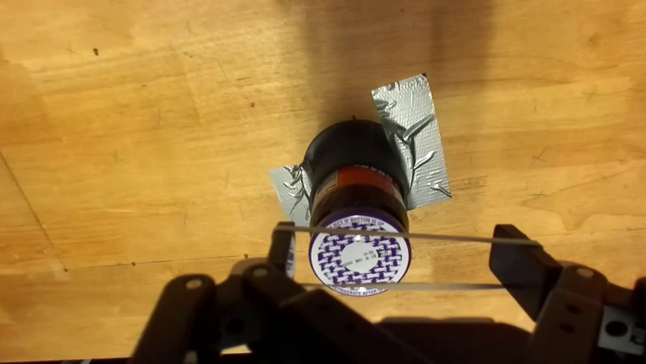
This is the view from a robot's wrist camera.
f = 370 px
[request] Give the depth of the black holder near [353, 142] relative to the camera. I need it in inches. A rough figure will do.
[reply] roughly 12 inches
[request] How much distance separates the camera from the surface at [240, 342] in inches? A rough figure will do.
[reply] roughly 5 inches
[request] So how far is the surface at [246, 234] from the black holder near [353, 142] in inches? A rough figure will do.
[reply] roughly 7 inches
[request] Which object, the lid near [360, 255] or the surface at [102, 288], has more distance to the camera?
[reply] the surface at [102, 288]
